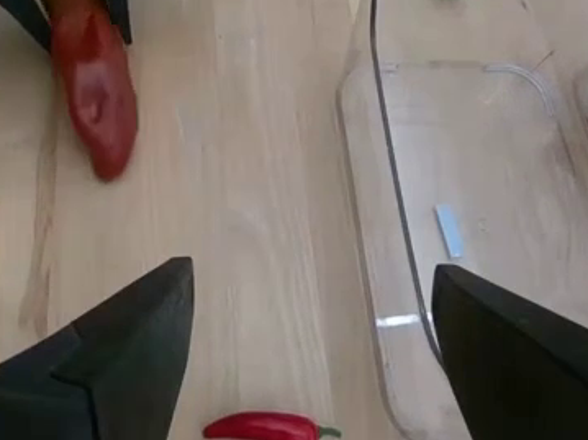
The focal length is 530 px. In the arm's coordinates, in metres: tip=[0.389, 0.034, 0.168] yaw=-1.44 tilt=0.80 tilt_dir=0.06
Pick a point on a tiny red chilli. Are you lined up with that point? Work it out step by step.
Tiny red chilli: at (264, 429)
Going straight down, the gripper lands at: (265, 374)
Offset right in the picture ≈ 0.000 m
Offset up in the picture ≈ -0.026 m
Picture right, in the arm's axes = (cos(yaw), sin(yaw)) = (cos(-1.44), sin(-1.44)) = (0.130, -0.991)
Picture up, in the arm's axes = (-sin(yaw), cos(yaw)) = (0.991, 0.130)
Move = offset right × picture right + offset up × picture up = 0.000 × (0.130, -0.991) + (-0.026) × (0.991, 0.130) = (-0.026, -0.003) m
Target = tip + move = (0.389, 0.034) + (-0.026, -0.003) = (0.363, 0.031) m
Distance to move = √((-0.026)² + (-0.003)²) = 0.026 m
Lined up (within 0.02 m)? 0.026 ≥ 0.02, so no
